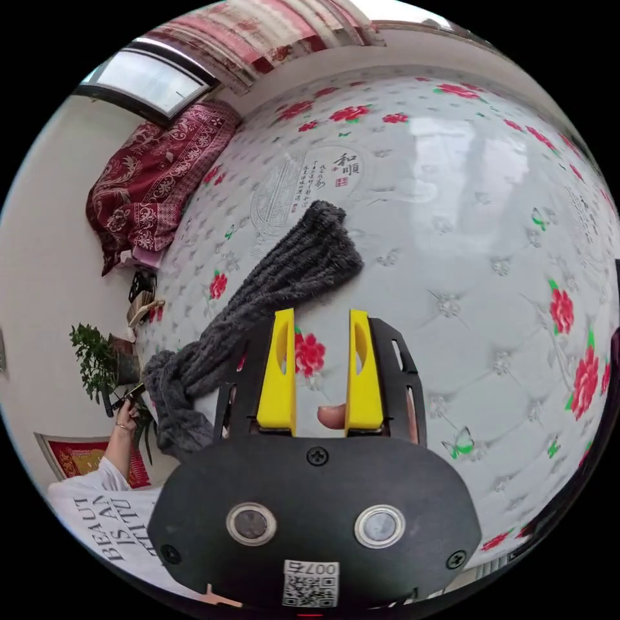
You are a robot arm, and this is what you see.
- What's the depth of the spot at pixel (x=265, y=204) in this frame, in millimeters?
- 409mm
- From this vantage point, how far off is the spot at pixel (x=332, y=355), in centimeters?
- 26.9cm
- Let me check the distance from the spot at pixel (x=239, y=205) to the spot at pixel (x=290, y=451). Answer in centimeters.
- 60.7cm
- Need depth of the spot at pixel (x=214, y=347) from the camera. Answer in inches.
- 12.7in
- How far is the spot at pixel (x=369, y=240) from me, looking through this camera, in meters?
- 0.270m
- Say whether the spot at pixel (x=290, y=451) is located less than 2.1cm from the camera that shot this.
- no
